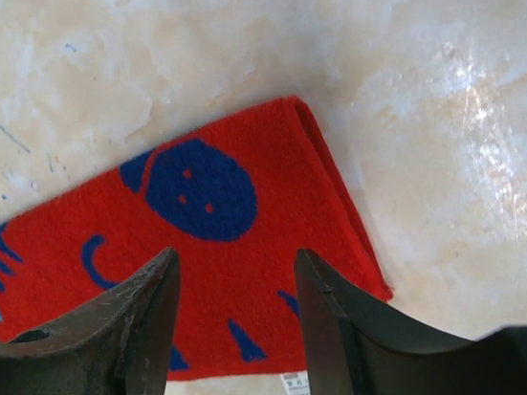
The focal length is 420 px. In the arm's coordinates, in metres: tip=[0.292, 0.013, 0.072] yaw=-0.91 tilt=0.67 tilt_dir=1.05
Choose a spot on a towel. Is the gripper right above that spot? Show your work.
Towel: pixel (231, 195)
Spot straight below the gripper: (273, 216)
Offset right in the picture ≈ -0.020 m
Offset up in the picture ≈ 0.009 m
Picture right, in the arm's axes = (cos(yaw), sin(yaw)) = (cos(-0.91), sin(-0.91)) = (0.614, -0.790)
Picture up, in the arm's axes = (-sin(yaw), cos(yaw)) = (0.790, 0.614)
Move = offset right × picture right + offset up × picture up = -0.020 × (0.614, -0.790) + 0.009 × (0.790, 0.614) = (-0.005, 0.021) m
New position = tip + move = (0.292, 0.013) + (-0.005, 0.021) = (0.287, 0.034) m
Distance to move = √((-0.005)² + 0.021²) = 0.022 m
Lined up (within 0.02 m)? 0.022 ≥ 0.02, so no
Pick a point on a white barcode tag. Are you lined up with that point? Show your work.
White barcode tag: pixel (294, 380)
Spot straight below the gripper: (273, 216)
Offset right in the picture ≈ 0.011 m
Offset up in the picture ≈ -0.098 m
Picture right, in the arm's axes = (cos(yaw), sin(yaw)) = (cos(-0.91), sin(-0.91)) = (0.614, -0.790)
Picture up, in the arm's axes = (-sin(yaw), cos(yaw)) = (0.790, 0.614)
Move = offset right × picture right + offset up × picture up = 0.011 × (0.614, -0.790) + (-0.098) × (0.790, 0.614) = (-0.071, -0.069) m
New position = tip + move = (0.292, 0.013) + (-0.071, -0.069) = (0.221, -0.056) m
Distance to move = √((-0.071)² + (-0.069)²) = 0.099 m
Lined up (within 0.02 m)? 0.099 ≥ 0.02, so no
